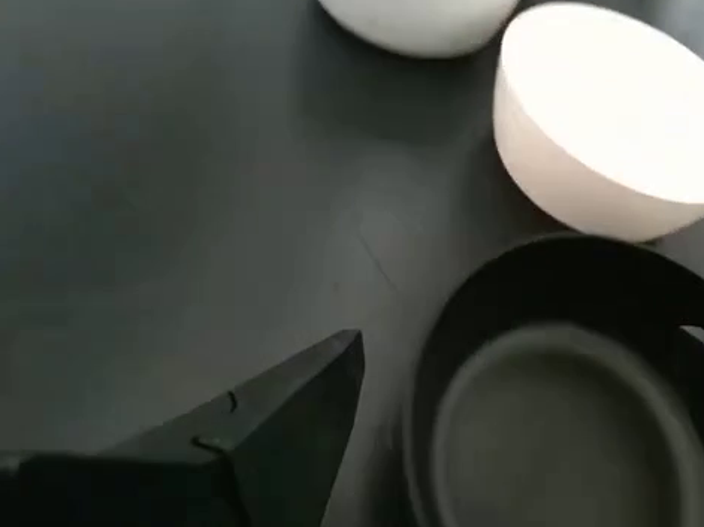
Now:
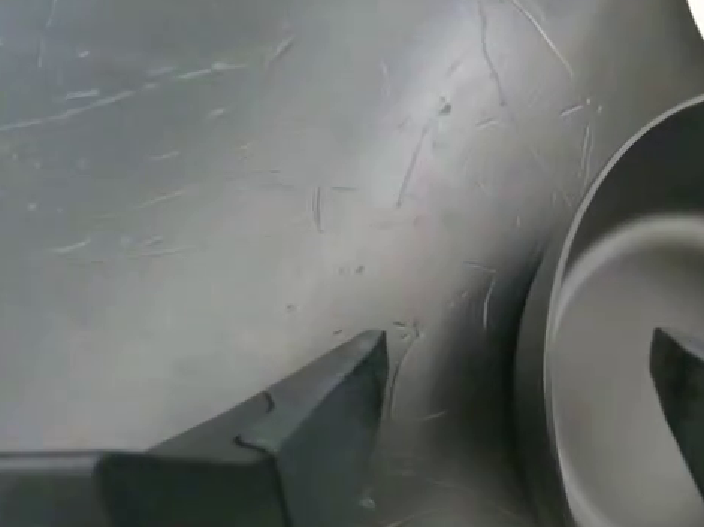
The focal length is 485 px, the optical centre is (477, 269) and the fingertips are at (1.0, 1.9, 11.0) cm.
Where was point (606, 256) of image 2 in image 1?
[484, 362]
